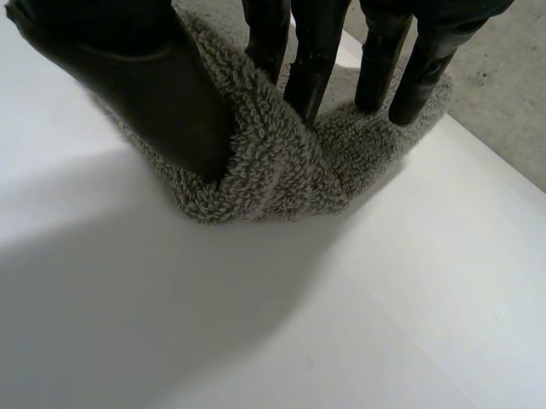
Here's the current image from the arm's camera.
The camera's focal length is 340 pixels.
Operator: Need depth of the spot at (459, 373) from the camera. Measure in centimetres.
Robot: 24.8 cm
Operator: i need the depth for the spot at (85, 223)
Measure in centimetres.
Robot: 19.9 cm
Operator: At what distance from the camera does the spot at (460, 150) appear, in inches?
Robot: 19.1 in
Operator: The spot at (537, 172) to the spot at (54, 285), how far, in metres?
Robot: 0.654 m
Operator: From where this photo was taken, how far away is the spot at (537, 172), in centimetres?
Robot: 53.1 cm
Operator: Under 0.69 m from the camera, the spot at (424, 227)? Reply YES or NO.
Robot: YES
